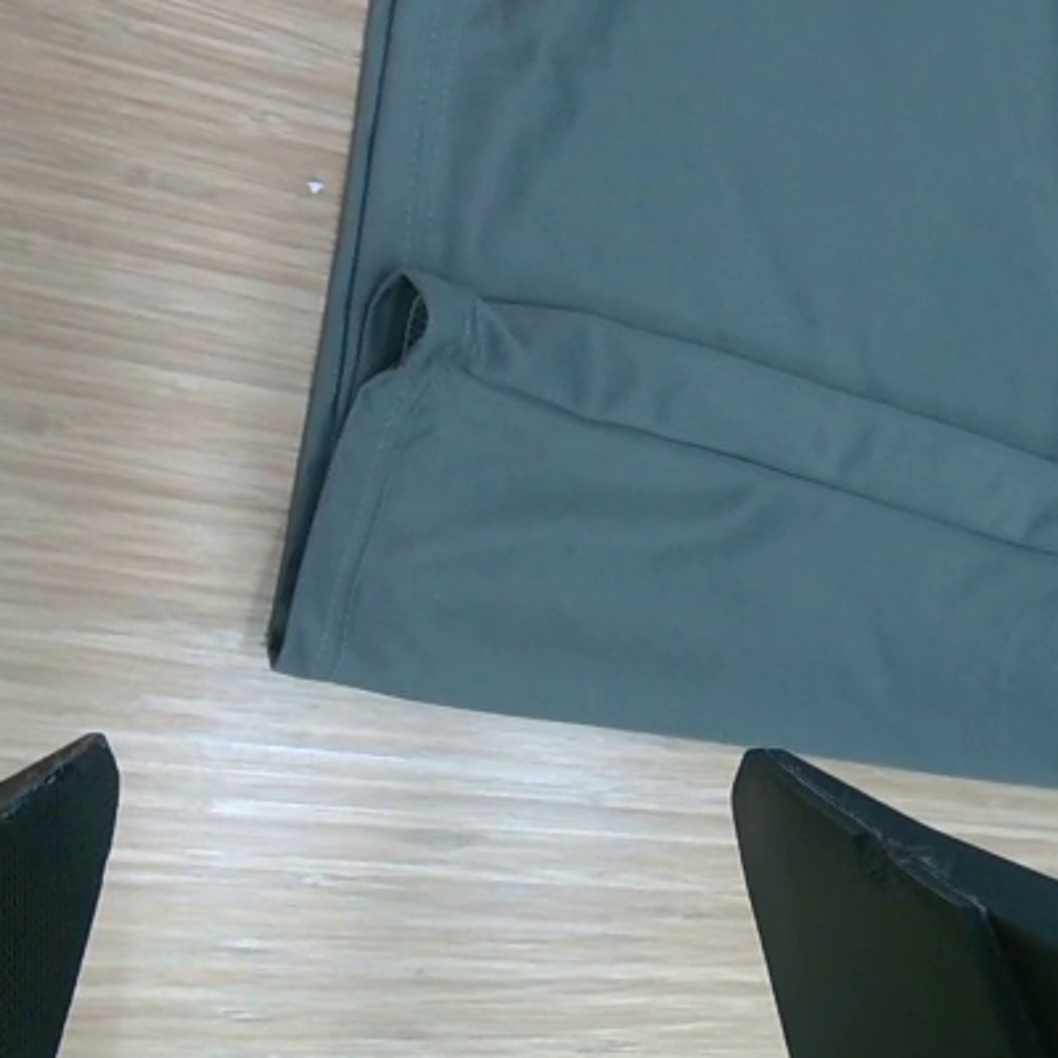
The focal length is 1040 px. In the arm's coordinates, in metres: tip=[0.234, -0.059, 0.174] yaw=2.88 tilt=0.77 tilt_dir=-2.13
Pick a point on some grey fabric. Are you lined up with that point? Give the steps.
Grey fabric: at (810, 376)
Spot straight below the gripper: (290, 616)
Gap right in the image ≈ 0.172 m
Gap up in the image ≈ 0.073 m
Image right, in the arm's axes = (cos(yaw), sin(yaw)) = (cos(2.88), sin(2.88)) = (-0.966, 0.259)
Image up, in the arm's axes = (-sin(yaw), cos(yaw)) = (-0.259, -0.966)
Move = gap right × image right + gap up × image up = 0.172 × (-0.966, 0.259) + 0.073 × (-0.259, -0.966) = (-0.185, -0.026) m
Goal = tip + move = (0.234, -0.059) + (-0.185, -0.026) = (0.049, -0.085) m
Length of the move = √((-0.185)² + (-0.026)²) = 0.187 m
Lined up (within 0.02 m)? 0.187 ≥ 0.02, so no
